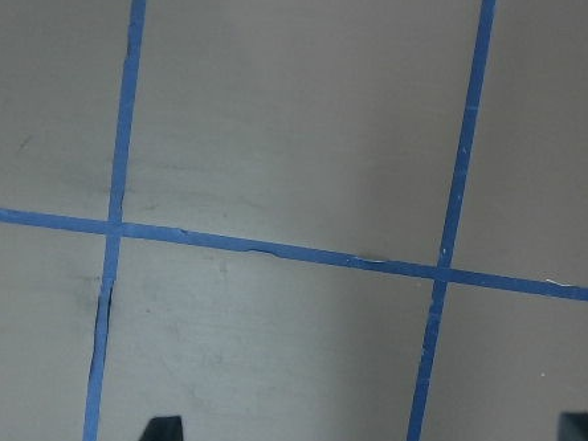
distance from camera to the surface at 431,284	17.6 inches
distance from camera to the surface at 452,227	17.3 inches
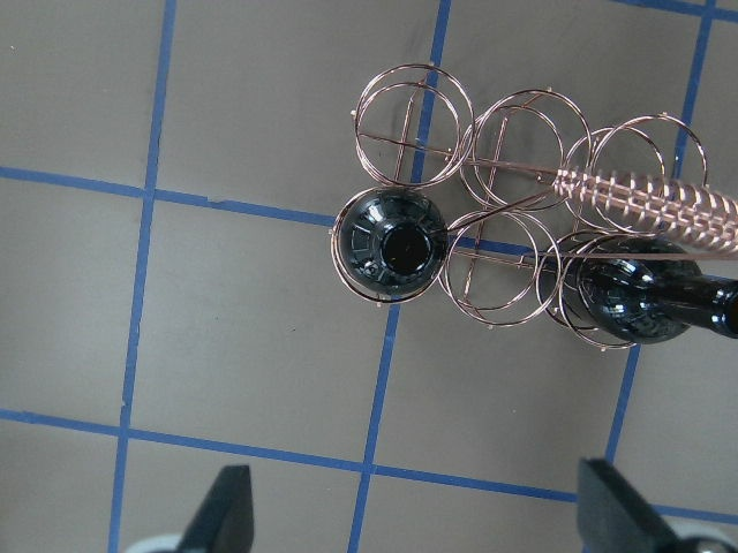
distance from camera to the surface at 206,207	19.7 inches
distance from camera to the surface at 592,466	5.5 inches
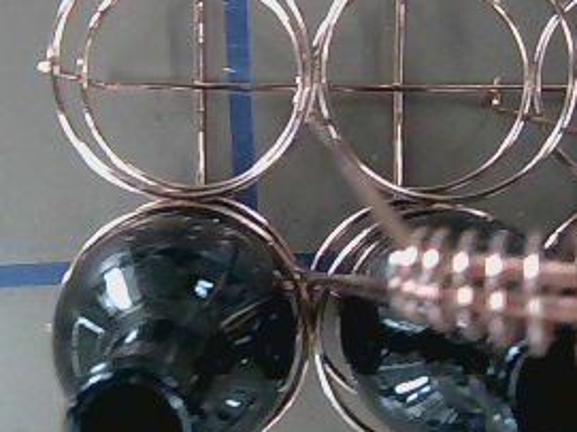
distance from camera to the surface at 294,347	11.6 inches
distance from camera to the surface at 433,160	17.3 inches
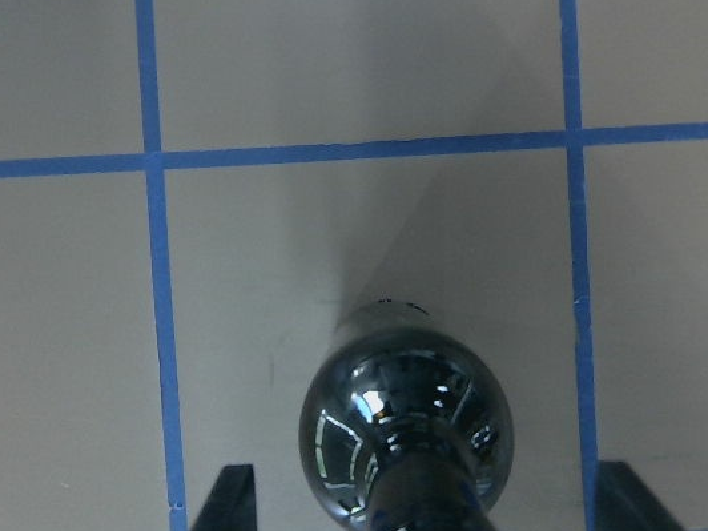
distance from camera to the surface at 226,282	14.0 inches
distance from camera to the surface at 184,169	13.9 inches
